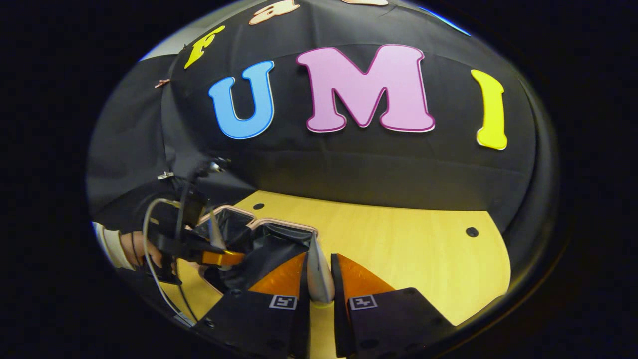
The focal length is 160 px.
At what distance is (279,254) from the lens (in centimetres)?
40.4

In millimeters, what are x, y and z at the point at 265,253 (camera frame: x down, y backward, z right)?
(228, -407, -159)

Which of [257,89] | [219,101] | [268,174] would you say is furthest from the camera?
[268,174]

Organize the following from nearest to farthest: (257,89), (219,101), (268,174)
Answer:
1. (257,89)
2. (219,101)
3. (268,174)

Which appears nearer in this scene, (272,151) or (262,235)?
(262,235)

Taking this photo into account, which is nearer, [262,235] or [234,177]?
[262,235]

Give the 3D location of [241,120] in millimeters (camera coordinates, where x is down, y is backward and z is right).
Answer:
(-254, -473, -275)

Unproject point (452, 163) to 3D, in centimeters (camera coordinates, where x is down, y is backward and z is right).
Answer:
(-7.2, -35.7, 40.3)

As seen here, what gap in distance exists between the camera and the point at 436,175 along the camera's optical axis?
1.316 ft

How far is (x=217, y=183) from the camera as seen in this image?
2.305ft

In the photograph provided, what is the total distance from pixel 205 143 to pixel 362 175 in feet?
2.324

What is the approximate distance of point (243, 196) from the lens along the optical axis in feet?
2.555

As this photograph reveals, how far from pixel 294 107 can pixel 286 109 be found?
0.091 ft

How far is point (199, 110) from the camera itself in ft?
1.596

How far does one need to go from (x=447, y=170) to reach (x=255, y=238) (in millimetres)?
652

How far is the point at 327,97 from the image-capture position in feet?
1.237

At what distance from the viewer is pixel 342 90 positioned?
353mm

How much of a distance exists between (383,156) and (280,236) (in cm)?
41.2

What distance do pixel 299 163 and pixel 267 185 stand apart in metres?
0.243

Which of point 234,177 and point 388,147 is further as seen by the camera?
point 234,177

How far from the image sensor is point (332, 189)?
58.6cm

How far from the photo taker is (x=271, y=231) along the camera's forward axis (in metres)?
0.472

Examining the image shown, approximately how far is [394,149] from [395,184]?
0.137 metres
